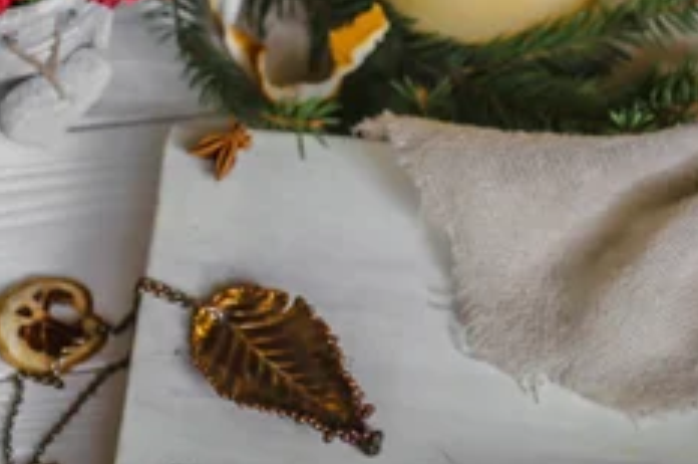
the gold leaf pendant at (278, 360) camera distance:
946 mm
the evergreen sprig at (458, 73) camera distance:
1017 mm
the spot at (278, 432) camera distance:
939 mm
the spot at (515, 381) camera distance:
957 mm
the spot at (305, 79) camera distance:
1013 mm
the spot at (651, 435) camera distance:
951 mm
